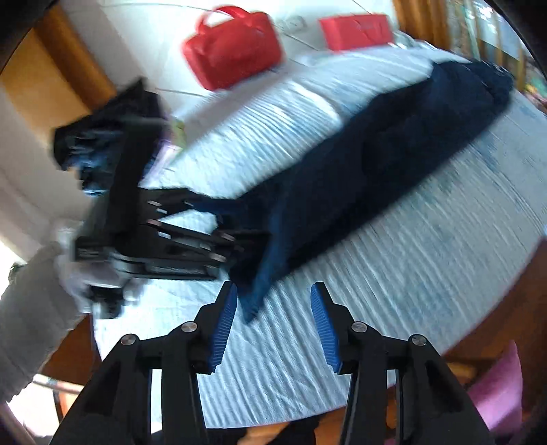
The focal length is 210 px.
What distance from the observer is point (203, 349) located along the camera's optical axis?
0.224 ft

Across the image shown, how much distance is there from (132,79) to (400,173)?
40.40 inches

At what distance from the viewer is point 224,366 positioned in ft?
0.535

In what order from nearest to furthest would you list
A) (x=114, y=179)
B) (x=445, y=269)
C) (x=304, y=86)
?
(x=114, y=179) → (x=445, y=269) → (x=304, y=86)

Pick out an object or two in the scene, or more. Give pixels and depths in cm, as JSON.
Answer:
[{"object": "dark blue jeans", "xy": [369, 178], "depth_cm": 20.4}]

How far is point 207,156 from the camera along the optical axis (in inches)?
14.08

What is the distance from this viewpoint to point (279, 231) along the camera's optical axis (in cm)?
20.9

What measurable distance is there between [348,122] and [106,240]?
0.325 m

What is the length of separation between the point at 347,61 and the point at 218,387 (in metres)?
0.783

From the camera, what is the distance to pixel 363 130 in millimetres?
234

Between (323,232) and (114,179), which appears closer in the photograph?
(114,179)

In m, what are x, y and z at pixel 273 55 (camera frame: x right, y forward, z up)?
(0.007, 0.506, 0.573)

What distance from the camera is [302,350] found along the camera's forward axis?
0.493 feet

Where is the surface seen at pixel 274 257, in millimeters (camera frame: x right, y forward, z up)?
(3, 200, -24)

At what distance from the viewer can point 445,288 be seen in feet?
0.421

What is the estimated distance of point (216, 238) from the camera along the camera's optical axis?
160 millimetres

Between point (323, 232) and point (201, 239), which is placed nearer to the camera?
point (201, 239)

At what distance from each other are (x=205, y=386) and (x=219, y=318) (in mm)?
135
